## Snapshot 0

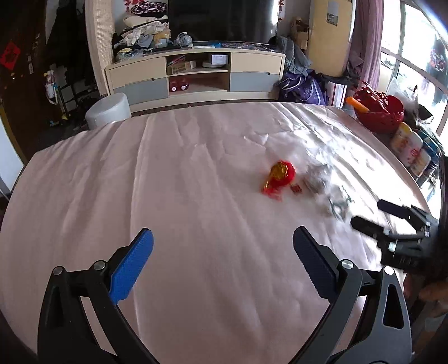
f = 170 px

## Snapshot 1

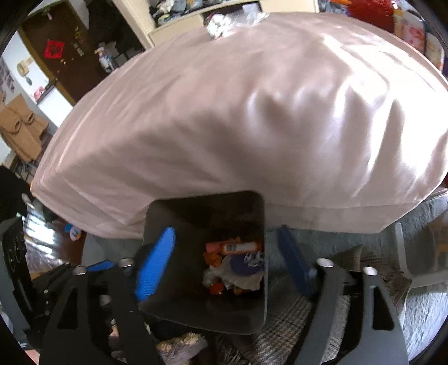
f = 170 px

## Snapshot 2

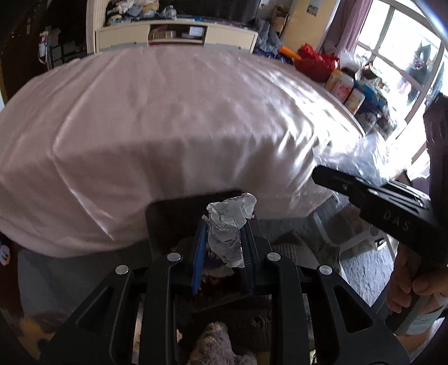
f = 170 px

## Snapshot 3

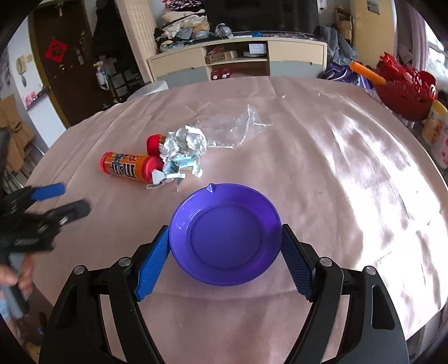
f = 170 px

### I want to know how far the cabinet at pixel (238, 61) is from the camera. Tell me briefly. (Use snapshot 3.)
Approximately 1.157 m.

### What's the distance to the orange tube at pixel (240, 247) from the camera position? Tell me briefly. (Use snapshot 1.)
0.386 m from the camera.

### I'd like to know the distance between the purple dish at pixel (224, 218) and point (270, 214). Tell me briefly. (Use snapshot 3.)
Straight line: 0.035 m.

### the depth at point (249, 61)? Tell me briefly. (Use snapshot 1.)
Approximately 0.121 m.

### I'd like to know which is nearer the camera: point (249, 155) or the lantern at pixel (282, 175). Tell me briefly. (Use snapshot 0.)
Pretty sure it's the lantern at pixel (282, 175).

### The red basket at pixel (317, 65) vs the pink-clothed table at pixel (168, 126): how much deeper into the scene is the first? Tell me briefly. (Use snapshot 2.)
0.288 m, approximately.

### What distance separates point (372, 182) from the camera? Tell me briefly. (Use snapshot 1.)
Estimated at 0.138 m.

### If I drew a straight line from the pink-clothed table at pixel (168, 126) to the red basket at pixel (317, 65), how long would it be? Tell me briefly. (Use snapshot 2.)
I'd say 0.618 m.

